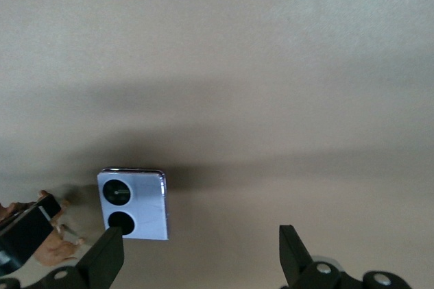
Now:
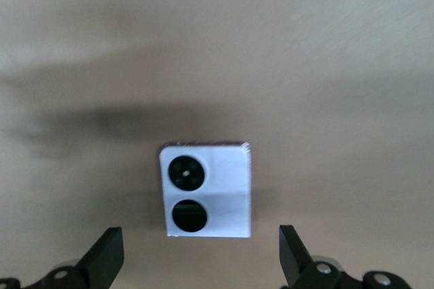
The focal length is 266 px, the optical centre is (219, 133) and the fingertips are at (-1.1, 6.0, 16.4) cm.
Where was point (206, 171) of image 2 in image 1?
[131, 191]
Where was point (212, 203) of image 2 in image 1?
[137, 214]
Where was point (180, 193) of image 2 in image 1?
[113, 206]
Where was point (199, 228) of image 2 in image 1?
[129, 232]
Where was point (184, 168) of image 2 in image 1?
[114, 189]
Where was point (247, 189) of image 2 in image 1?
[163, 205]
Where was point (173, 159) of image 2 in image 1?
[106, 182]
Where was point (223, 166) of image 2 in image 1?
[143, 188]
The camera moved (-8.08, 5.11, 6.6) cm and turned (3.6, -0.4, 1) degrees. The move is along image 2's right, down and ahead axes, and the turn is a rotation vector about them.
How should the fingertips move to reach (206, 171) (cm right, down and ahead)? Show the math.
In image 1: (131, 191)
Lens distortion: small
Without the rotation = (131, 191) rotated by (-3.6, 0.4, -1) degrees = (133, 210)
Parallax in x = 133 - 206 = -73 px
Pixels from centre = 133 - 219 = -86 px
Depth = (focal length * move right - pixels from centre * move ahead) / parallax = (266 * (-8.08) - (-86) * 6.6) / (-73) = (-2149.28 - (-567.6)) / (-73) = -1581.68 / (-73) = 21.7 cm
Right of the camera = (x - centre x) * depth / focal length = (206 - 219) * 21.7 / 266 = -1.1 cm
Down from the camera = (y - centre y) * depth / focal length = (171 - 133) * 21.7 / 266 = 3.1 cm
From the fingertips = (right, down, depth) - fingertips = (-1.1, 3.1, 21.7) - (-1.1, 6.0, 16.4) = (0.0, -2.9, 5.3) cm
Between the fingers? no
